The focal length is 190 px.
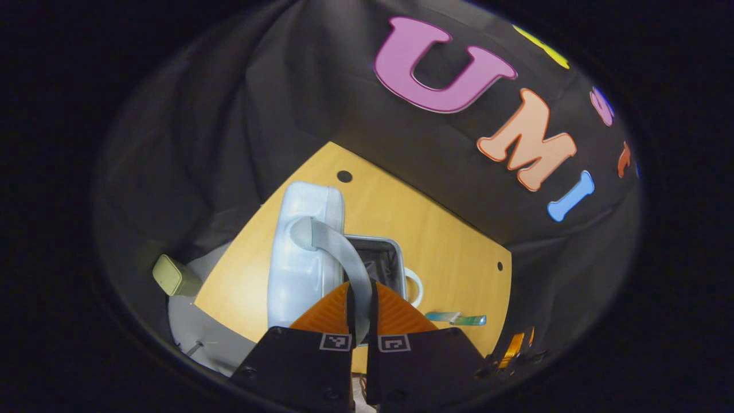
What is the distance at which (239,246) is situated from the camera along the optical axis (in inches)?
13.83

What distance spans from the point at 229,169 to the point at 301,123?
41.5 cm

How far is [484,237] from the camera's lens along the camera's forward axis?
70.8 cm

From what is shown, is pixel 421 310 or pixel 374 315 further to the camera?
pixel 421 310

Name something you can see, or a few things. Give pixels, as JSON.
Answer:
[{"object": "teal tube", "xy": [456, 318]}, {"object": "pale blue suitcase", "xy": [298, 252]}]

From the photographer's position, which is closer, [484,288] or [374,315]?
[374,315]

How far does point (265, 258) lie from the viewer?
1.193 feet

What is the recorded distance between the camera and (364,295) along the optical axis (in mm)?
117

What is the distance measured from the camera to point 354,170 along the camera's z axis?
62.9cm

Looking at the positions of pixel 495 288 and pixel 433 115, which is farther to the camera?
pixel 495 288

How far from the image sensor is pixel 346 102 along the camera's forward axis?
0.467 meters

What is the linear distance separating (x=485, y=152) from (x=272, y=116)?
29.77 inches

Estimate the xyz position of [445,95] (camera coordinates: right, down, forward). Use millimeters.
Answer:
(194, -319, 337)

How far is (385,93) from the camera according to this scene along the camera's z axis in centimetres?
40.0

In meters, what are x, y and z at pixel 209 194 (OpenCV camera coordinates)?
(-0.733, -0.082, 0.618)

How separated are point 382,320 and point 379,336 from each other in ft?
0.072

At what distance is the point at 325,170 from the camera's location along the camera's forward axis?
0.581 metres

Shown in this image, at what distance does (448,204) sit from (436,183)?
0.400 ft
